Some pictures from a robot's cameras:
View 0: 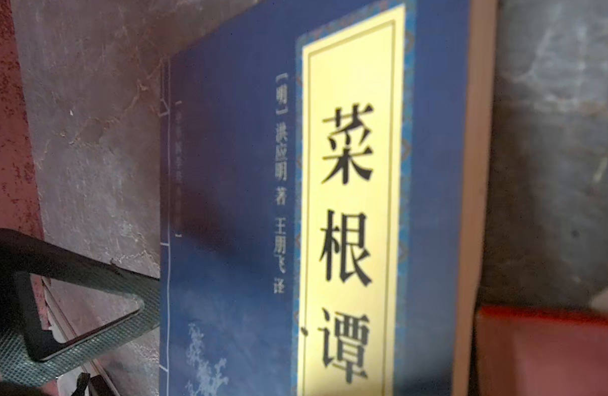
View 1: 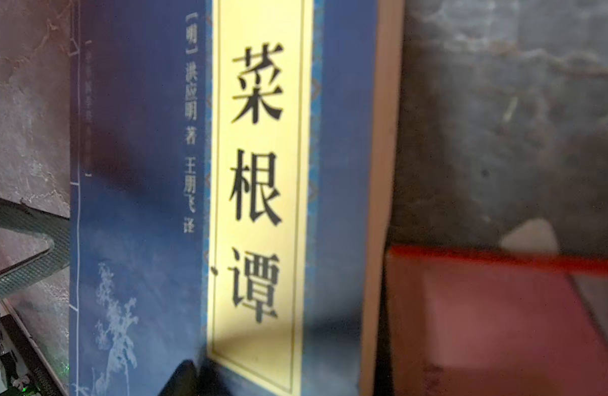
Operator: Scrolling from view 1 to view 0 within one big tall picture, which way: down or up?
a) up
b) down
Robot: a
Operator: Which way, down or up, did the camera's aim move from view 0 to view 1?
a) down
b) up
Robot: a
